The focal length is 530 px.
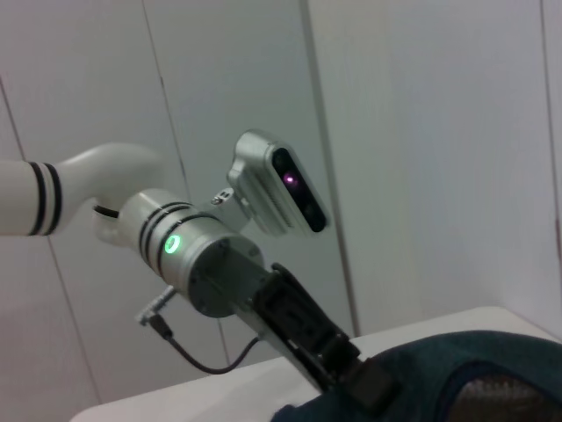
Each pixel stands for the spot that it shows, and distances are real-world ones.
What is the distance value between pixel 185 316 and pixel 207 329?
0.068 meters

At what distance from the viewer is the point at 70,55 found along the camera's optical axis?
3.872ft

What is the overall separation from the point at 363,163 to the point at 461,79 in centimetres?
38.1

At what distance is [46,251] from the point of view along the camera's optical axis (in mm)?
1354

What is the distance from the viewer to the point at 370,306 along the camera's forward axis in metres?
1.189

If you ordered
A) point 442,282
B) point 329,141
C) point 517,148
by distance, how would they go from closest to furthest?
1. point 517,148
2. point 442,282
3. point 329,141

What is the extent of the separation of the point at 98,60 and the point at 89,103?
98 millimetres

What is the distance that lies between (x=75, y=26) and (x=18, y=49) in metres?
0.132

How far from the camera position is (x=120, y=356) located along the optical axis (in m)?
1.436

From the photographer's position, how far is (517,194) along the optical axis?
1.932ft

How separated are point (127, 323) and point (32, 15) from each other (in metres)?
0.774

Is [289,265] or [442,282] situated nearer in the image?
[442,282]

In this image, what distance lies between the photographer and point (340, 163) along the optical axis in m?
1.133

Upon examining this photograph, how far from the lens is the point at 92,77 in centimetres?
119.9

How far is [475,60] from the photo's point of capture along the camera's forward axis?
60.2 centimetres

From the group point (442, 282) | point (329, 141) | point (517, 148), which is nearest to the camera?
point (517, 148)

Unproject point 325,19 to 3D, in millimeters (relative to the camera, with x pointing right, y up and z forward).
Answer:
(74, 373, 1036)

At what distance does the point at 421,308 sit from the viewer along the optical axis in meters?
0.924

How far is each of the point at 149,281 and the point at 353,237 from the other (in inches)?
22.05

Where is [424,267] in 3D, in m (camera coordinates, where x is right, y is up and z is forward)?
(0.224, -0.089, 0.866)

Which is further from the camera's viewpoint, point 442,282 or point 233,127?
point 233,127

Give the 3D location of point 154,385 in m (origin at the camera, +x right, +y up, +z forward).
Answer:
(-0.361, -0.473, 1.465)

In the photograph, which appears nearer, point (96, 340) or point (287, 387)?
point (287, 387)
